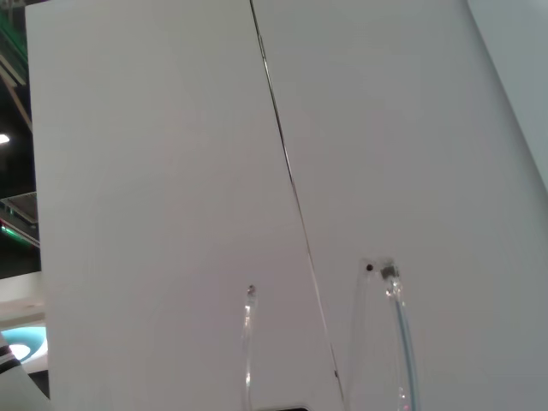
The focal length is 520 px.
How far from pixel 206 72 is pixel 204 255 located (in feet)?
0.984

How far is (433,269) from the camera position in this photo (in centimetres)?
74.9

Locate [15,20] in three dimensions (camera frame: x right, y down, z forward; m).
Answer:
(-1.450, -1.022, 2.873)

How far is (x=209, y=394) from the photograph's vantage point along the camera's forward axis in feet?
2.333

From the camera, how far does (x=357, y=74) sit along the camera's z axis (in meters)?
0.826

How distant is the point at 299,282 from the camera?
0.751 m

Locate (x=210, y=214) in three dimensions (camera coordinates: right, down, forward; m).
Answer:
(-0.106, 0.012, 0.786)

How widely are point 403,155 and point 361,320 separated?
0.258m

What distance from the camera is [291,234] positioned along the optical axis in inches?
30.34

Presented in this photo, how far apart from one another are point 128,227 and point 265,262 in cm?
21.5

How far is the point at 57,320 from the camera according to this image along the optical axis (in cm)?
75.4

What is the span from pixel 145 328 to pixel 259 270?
0.180 metres

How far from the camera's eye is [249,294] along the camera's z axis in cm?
74.9

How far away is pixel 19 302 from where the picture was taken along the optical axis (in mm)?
4191

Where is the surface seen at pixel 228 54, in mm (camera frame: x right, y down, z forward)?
(-84, -248, 846)

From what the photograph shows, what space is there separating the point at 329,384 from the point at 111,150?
0.484 m

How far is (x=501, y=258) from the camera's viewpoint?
74.9cm

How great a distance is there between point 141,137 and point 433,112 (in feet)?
1.507
